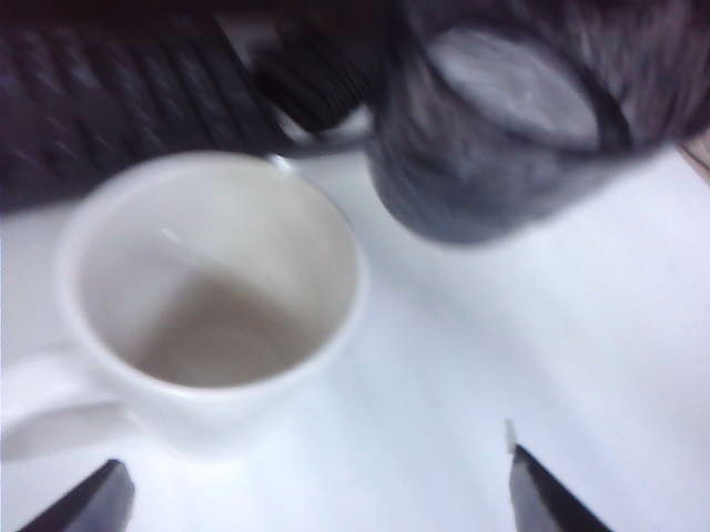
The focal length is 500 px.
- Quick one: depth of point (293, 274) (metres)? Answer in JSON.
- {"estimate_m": 0.196}
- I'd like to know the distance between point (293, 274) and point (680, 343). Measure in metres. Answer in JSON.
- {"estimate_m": 0.282}
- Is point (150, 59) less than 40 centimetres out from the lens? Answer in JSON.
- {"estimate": true}
